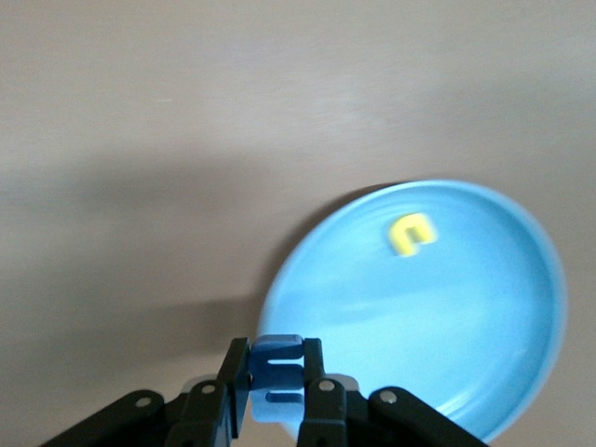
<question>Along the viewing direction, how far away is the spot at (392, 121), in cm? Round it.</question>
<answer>22 cm</answer>
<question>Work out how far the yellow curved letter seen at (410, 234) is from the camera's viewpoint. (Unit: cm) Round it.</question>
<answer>23 cm</answer>
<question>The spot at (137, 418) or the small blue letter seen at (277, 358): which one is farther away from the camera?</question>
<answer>The small blue letter seen at (277, 358)</answer>
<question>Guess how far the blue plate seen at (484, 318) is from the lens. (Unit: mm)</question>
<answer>251 mm</answer>
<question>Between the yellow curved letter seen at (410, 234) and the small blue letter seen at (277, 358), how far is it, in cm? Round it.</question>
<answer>13 cm</answer>
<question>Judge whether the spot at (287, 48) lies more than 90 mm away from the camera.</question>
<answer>Yes</answer>
